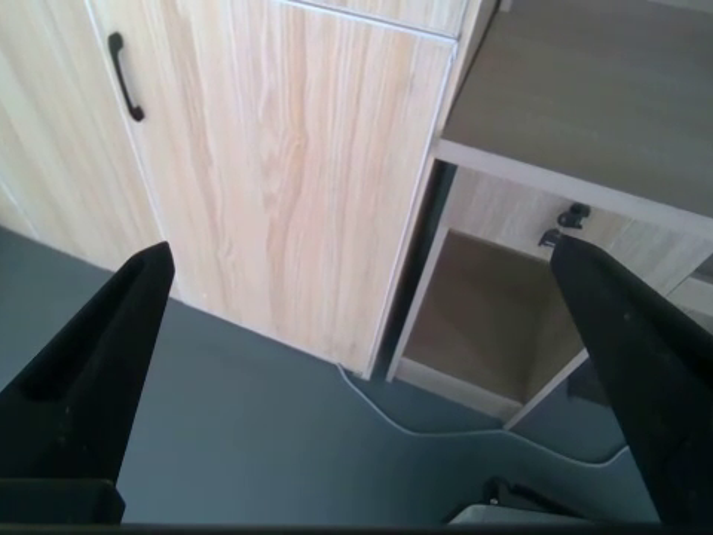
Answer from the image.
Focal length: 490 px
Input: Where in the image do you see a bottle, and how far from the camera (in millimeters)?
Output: I can't tell, because I don't see any bottle.
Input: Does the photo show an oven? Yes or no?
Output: no
